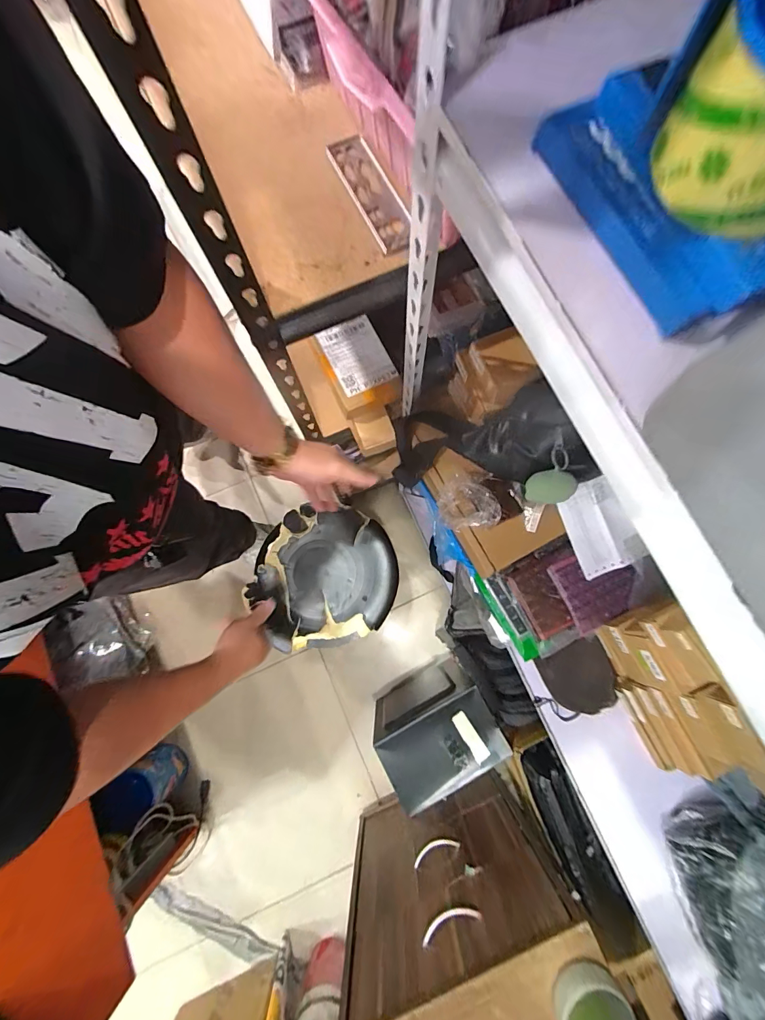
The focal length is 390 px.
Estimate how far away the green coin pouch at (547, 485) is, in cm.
55.3
